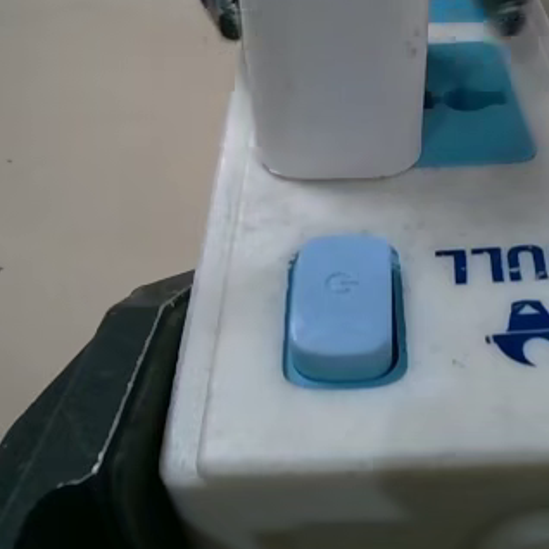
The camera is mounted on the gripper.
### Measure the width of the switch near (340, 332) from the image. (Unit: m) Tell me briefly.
The switch near (340, 332) has a width of 0.011m.

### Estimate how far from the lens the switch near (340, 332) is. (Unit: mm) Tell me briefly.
Along the camera's viewing axis, the switch near (340, 332) is 68mm out.

